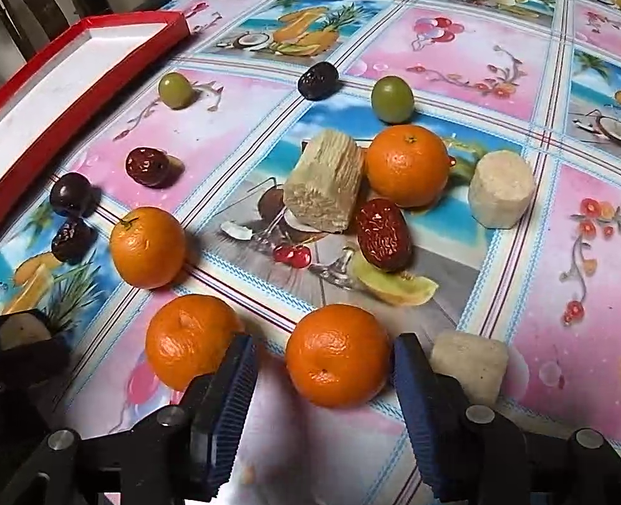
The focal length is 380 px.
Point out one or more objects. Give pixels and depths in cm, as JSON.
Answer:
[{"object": "orange", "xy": [336, 358], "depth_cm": 10.8}]

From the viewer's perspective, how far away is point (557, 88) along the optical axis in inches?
7.92

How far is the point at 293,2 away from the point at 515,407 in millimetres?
385

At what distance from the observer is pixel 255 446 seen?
12.4cm

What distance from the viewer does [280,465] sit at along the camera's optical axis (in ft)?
0.39

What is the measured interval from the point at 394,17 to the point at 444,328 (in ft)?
0.88

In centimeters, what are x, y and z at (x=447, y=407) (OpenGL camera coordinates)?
(3.0, -3.5, -7.7)

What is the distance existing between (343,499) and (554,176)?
0.17 m

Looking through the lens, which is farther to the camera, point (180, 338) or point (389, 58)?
point (389, 58)

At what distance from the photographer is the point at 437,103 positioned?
0.675ft

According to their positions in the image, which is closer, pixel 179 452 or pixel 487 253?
pixel 179 452

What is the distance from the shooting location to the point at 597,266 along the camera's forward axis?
13.6 cm

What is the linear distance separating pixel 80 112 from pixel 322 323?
259mm

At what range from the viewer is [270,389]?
13.5cm

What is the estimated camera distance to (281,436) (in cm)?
12.5

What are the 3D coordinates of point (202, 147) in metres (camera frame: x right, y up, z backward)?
(-0.066, 0.063, -0.220)

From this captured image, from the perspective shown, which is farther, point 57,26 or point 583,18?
point 57,26

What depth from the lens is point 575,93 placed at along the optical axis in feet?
0.65
